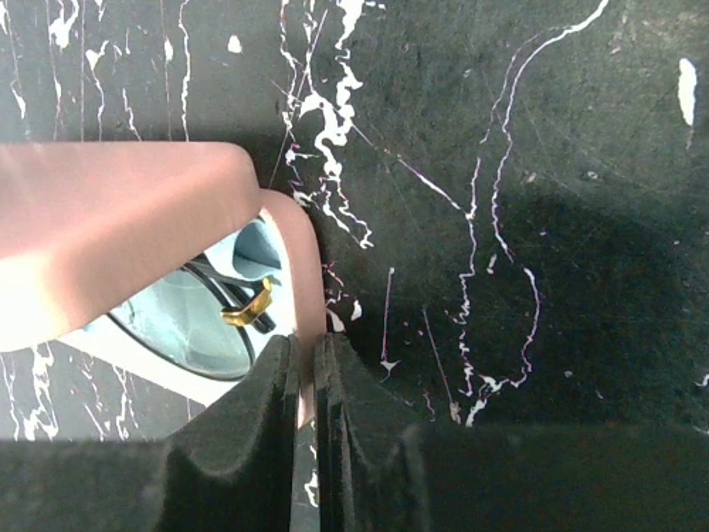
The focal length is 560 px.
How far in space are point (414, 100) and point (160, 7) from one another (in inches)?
3.31

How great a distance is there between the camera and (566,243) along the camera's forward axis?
0.365 ft

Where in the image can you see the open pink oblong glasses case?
(54, 246)

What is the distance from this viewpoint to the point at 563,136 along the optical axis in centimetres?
10.5

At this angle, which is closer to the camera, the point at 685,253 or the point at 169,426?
the point at 685,253

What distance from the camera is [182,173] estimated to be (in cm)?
11.0

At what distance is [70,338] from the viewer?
247mm

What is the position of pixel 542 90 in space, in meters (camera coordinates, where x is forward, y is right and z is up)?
(0.105, 0.035, 0.032)

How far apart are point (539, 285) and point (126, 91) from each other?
0.14 m

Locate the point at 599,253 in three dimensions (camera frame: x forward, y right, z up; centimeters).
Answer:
(10.8, 4.6, 0.2)

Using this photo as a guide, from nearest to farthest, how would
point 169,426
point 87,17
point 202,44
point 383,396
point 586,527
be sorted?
1. point 586,527
2. point 383,396
3. point 202,44
4. point 87,17
5. point 169,426

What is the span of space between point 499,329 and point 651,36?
0.206 ft

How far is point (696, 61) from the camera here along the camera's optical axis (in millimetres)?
91

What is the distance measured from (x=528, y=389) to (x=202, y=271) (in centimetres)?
9.3

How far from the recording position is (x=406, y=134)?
4.85 inches

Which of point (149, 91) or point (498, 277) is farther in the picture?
point (149, 91)

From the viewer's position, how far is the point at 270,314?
6.11 inches

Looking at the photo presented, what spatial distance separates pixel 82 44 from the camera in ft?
0.59
